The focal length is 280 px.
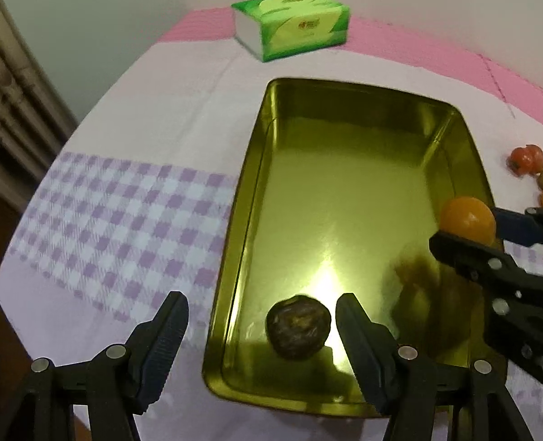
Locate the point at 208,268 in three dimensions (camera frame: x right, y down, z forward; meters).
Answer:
(-0.044, 0.034, 0.190)

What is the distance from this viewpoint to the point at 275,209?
0.207 meters

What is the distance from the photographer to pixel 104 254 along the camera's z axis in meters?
0.199

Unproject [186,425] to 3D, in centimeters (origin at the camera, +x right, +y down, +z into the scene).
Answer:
(-5.4, 13.4, 13.9)

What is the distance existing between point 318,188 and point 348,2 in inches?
15.43

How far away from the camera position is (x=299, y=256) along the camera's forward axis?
0.190 m

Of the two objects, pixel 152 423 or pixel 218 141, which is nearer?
pixel 152 423

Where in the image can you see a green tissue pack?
(293, 24)

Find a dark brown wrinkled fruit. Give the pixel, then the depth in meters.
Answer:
(298, 327), 0.144 meters

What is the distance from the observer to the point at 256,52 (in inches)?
12.07

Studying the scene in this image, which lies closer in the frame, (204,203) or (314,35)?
(204,203)

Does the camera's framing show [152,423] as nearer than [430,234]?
Yes

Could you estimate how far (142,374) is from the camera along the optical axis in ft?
0.218

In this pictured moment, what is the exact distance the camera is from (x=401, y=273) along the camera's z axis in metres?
0.180

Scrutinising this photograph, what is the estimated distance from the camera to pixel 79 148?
0.260 m

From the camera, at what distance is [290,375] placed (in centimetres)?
15.4

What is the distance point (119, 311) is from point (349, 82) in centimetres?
25.7

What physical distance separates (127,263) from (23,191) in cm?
91.7

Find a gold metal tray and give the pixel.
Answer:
(254,169)

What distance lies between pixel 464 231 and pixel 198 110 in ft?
0.853
